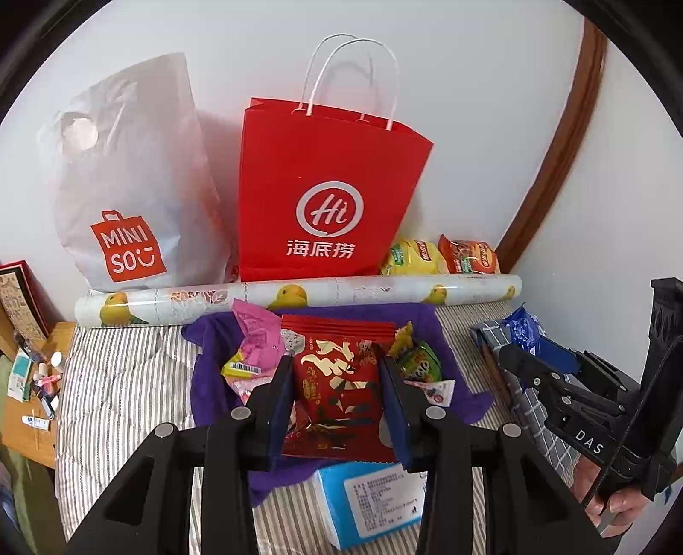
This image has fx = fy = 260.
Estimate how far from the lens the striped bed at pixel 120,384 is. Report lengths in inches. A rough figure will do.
Around 9 inches
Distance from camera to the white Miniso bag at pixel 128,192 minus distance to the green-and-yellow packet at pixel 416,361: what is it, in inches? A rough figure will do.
Around -5 inches
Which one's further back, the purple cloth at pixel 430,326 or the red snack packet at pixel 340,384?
The purple cloth
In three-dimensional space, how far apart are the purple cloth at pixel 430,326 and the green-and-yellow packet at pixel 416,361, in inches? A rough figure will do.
Around 3 inches
